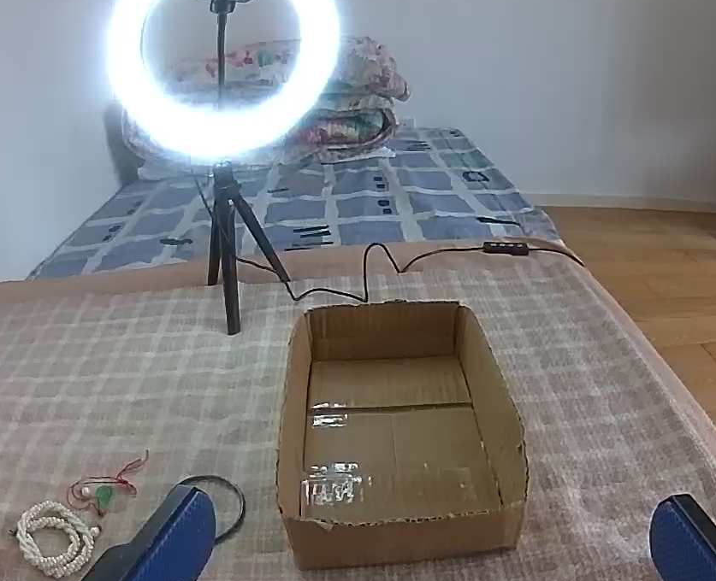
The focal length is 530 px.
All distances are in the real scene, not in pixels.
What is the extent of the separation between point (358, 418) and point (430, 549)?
16.6 centimetres

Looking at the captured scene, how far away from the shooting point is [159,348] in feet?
1.965

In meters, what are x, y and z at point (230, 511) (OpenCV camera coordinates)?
(-0.106, 0.172, 0.385)

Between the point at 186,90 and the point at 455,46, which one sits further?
the point at 455,46

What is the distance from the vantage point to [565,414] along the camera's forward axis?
17.98 inches

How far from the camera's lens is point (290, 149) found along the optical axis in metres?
1.349

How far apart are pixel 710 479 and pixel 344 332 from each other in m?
0.378

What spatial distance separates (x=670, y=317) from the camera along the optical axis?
120.9 centimetres

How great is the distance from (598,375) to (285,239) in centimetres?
58.8

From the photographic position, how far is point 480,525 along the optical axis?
0.303 metres

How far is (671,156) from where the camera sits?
182.5cm

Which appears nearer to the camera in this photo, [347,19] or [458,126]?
[347,19]

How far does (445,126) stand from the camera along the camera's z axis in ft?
5.898

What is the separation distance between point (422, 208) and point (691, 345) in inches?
29.11

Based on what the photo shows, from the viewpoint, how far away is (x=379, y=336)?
536 millimetres

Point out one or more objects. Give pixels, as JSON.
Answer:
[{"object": "black ring", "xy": [223, 504]}]

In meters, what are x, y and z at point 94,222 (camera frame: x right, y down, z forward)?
(-0.610, -0.165, 1.104)

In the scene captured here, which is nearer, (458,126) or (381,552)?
(381,552)
